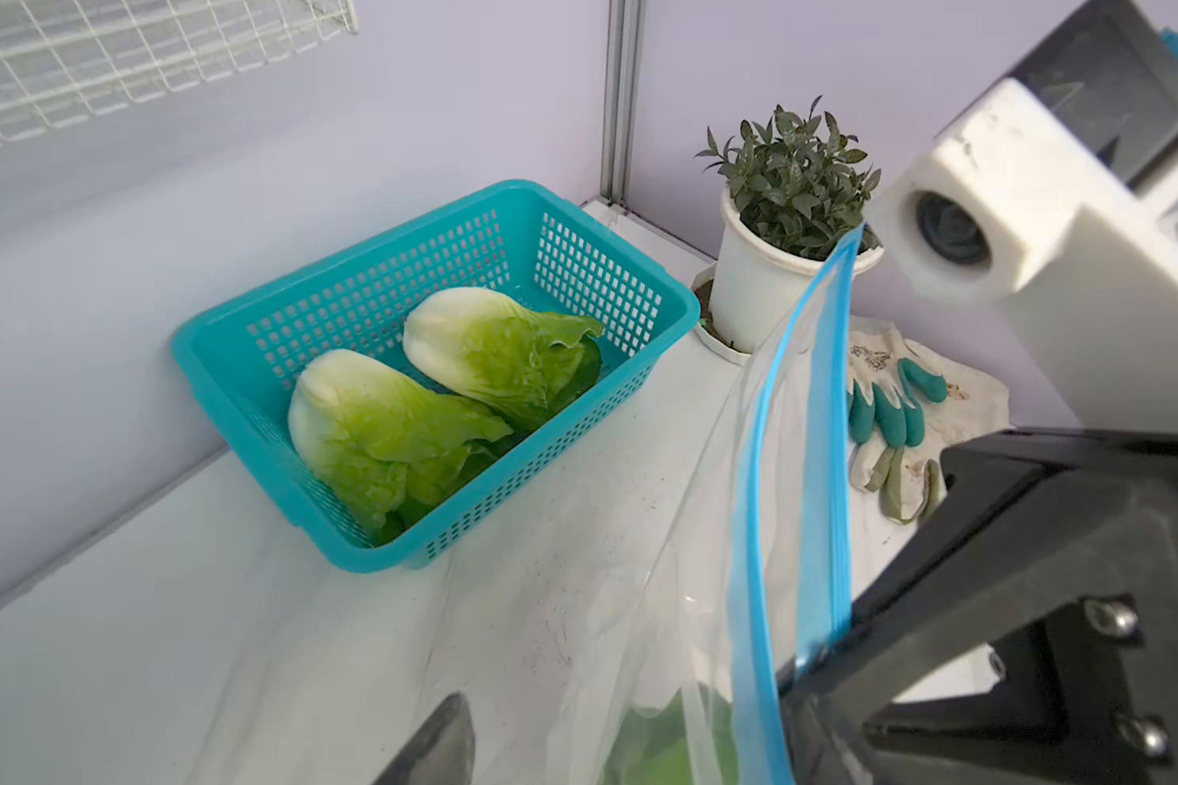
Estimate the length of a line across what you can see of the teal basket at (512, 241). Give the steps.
Physical size ~ 36.0 cm
Opposite edges: (259, 483), (585, 213)
Size in pixels = sqrt((585 - 259)**2 + (483 - 213)**2) = 423 px
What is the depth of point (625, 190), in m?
0.771
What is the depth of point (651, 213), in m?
0.771
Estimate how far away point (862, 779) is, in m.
0.077
